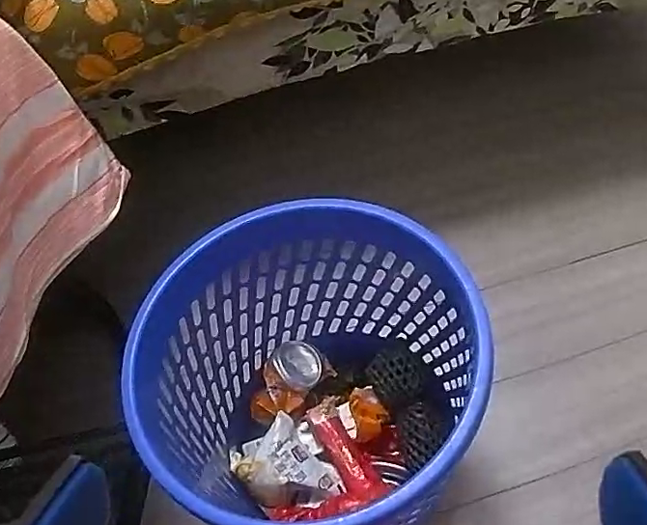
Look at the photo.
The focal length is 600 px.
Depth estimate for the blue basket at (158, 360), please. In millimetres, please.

434 millimetres

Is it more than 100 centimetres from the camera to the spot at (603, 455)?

No

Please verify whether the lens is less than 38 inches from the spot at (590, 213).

Yes

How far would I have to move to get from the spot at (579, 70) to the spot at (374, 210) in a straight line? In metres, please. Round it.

0.64 metres

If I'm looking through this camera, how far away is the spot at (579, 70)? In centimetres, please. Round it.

87 centimetres

